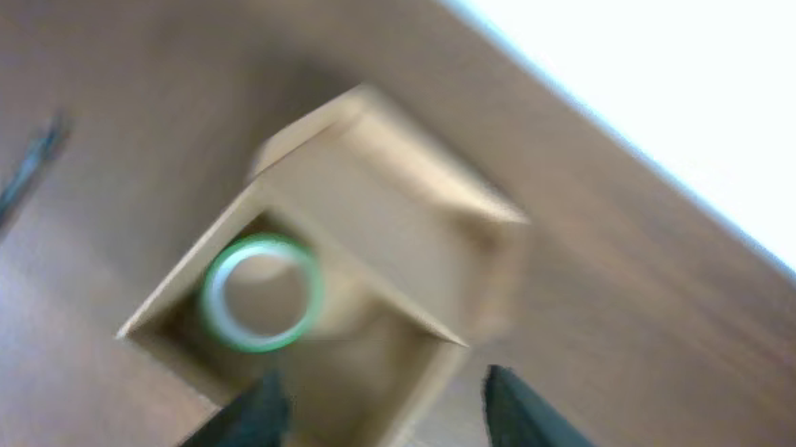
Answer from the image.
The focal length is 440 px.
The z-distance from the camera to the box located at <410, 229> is 14.1 in.
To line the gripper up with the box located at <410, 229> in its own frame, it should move 0.6 in right and 3.1 in down.
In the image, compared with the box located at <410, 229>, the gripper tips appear lower.
